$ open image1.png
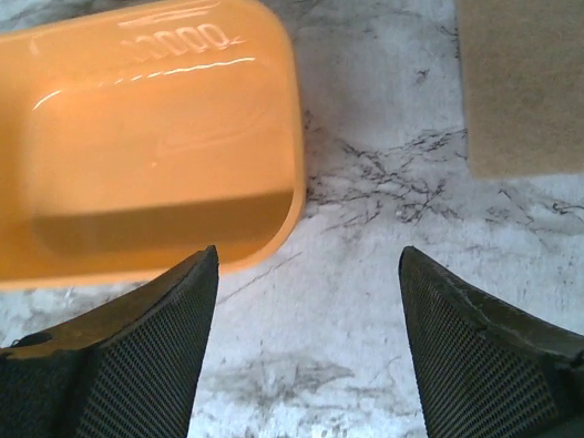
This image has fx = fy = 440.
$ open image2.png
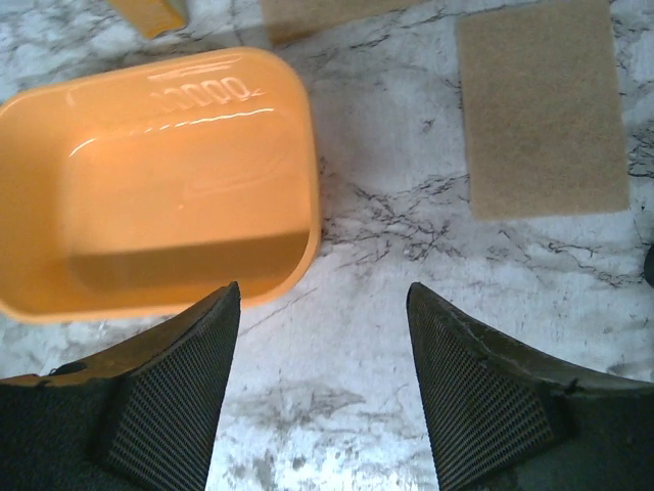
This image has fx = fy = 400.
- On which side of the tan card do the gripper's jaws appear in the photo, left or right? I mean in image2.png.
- Left
